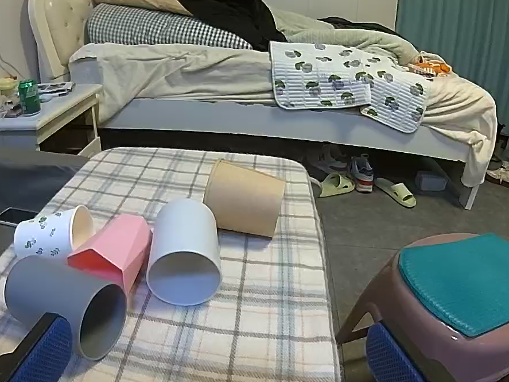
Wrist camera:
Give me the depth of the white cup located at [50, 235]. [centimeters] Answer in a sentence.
The distance between the lens and the white cup located at [50, 235] is 34.1 centimeters.
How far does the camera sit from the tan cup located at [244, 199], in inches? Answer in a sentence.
Along the camera's viewing axis, the tan cup located at [244, 199] is 15.8 inches out.
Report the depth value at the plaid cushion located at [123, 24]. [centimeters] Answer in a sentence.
The plaid cushion located at [123, 24] is at a depth of 144.1 centimeters.
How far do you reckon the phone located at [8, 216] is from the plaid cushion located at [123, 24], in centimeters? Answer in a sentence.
Between the phone located at [8, 216] and the plaid cushion located at [123, 24], the distance is 111.0 centimeters.
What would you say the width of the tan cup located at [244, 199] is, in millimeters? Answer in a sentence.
A grasp on the tan cup located at [244, 199] requires a jaw opening of about 87 millimeters.
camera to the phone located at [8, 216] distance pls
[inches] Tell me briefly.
The phone located at [8, 216] sits 31.0 inches from the camera.
